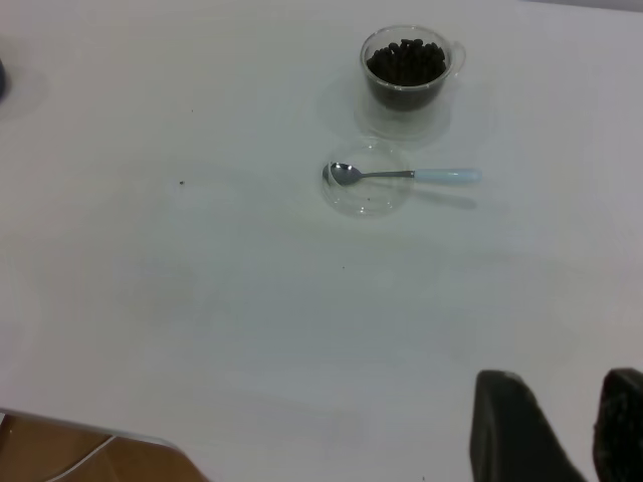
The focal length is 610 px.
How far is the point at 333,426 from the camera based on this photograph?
46.2 centimetres

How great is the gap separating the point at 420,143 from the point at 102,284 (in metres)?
0.33

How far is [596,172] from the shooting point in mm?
574

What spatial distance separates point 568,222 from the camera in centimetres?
54.7

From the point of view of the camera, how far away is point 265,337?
1.644 feet

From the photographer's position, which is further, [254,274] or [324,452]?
[254,274]

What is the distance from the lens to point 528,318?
500 millimetres

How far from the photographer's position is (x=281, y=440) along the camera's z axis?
0.46 meters

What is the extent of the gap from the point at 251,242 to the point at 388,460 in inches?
8.64

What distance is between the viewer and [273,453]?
0.45 m

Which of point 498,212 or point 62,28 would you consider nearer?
point 498,212

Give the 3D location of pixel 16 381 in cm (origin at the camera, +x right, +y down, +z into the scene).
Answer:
(-23.8, 10.7, 49.1)

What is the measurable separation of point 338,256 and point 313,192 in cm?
7.4

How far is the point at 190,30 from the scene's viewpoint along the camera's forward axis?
702 millimetres

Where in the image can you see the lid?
(367, 191)

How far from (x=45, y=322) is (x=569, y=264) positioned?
0.45m

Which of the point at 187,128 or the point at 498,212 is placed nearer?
the point at 498,212

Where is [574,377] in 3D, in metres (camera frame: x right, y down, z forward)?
(0.198, 0.101, 0.474)
